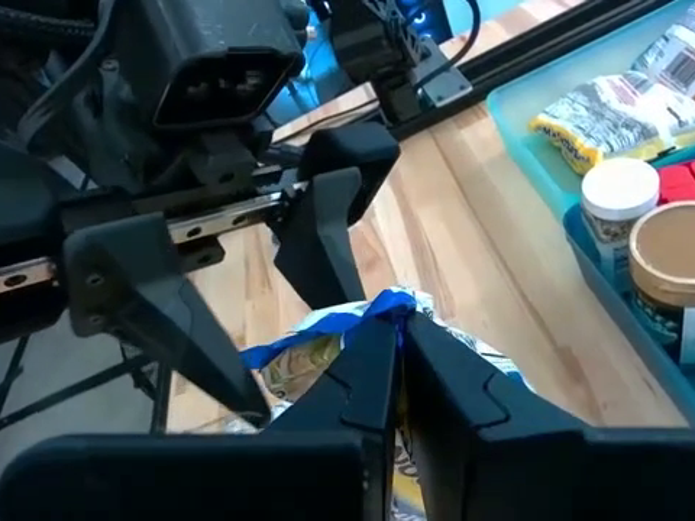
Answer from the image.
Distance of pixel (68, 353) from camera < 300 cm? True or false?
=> True
